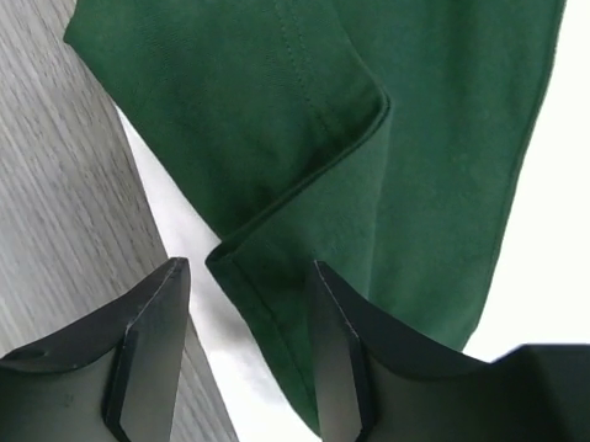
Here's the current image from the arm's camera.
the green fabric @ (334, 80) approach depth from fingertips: 3 in
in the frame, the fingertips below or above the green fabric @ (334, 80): below
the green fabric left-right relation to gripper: right
